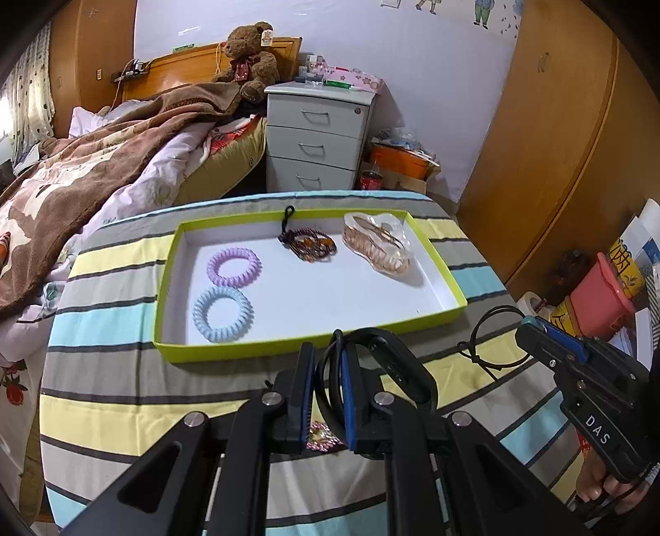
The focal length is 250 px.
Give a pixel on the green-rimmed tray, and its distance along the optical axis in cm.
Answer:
(292, 339), 17.8 cm

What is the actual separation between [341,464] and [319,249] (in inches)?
8.42

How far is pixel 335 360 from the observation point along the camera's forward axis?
111mm

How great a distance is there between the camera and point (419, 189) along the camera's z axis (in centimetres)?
109.4

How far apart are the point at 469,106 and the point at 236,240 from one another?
1.40 m

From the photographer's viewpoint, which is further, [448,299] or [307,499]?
[448,299]

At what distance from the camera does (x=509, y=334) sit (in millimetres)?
244

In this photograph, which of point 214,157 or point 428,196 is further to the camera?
point 428,196

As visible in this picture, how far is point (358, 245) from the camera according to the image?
27.8 centimetres

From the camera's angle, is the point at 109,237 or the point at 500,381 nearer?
the point at 500,381

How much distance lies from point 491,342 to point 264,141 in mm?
1036

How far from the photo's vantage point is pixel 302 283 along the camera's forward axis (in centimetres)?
25.1

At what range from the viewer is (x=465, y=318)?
25.2cm

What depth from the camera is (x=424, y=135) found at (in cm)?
113.6

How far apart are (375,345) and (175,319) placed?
0.18 meters

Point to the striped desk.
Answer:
(123, 407)

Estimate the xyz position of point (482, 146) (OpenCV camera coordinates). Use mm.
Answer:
(861, -756, 1056)

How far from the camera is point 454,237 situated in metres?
0.35

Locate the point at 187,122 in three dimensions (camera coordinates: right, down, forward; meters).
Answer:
(-0.445, -0.519, 0.603)

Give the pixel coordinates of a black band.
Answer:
(406, 373)
